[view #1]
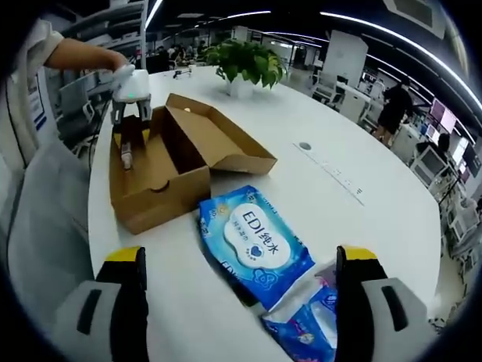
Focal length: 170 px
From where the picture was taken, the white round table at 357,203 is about 32.9 cm away.
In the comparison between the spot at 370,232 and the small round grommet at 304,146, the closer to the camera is the spot at 370,232.
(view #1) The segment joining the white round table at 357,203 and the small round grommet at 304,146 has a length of 23.4 cm.
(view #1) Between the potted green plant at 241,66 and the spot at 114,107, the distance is 52.8 cm.
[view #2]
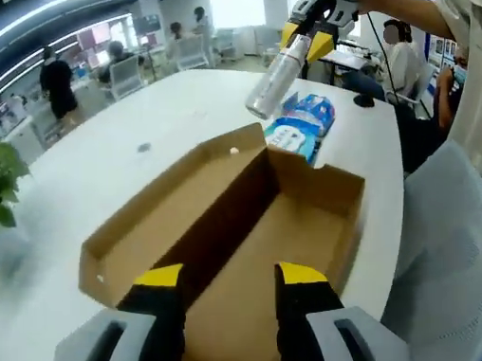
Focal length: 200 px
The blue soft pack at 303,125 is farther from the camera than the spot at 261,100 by 23.0 cm.
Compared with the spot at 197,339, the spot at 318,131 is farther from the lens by 24.9 cm.
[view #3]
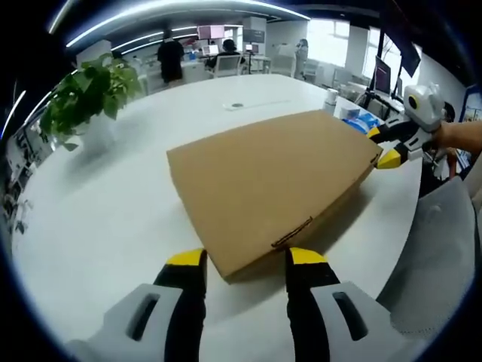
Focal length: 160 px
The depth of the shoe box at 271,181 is 13.5 cm.
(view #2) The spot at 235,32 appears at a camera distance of 394.5 cm.
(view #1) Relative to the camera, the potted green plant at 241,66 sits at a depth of 56.8 cm.
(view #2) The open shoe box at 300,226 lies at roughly 29.1 cm from the camera.
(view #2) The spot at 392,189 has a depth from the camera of 32.2 cm.
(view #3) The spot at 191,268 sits 8.0 cm from the camera.
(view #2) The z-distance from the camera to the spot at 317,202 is 30.5 cm.
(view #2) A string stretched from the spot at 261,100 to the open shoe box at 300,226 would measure 19.1 cm.
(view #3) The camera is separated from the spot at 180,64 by 193.6 cm.
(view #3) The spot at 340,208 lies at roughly 22.4 cm from the camera.
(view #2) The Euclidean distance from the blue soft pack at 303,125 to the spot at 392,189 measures 24.7 cm.
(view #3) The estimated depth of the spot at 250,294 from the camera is 14.6 cm.
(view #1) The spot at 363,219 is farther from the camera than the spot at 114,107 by 4.2 cm.
